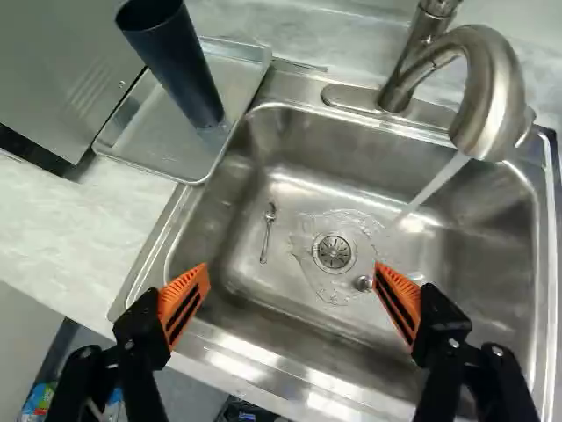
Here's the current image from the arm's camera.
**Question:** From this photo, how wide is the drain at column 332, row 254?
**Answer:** Around 4.0 inches, I'd say.

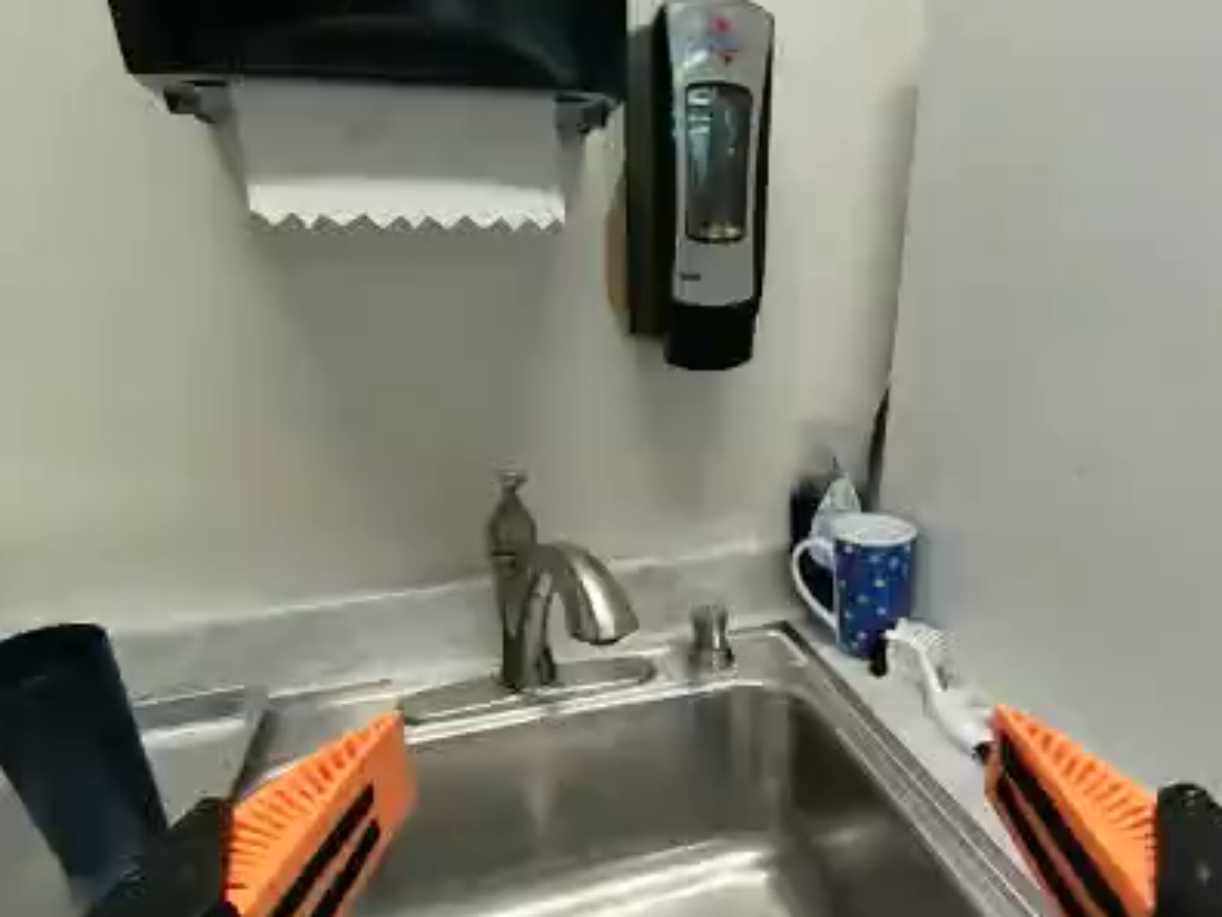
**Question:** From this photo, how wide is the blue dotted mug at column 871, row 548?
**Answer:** Around 5.7 inches, I'd say.

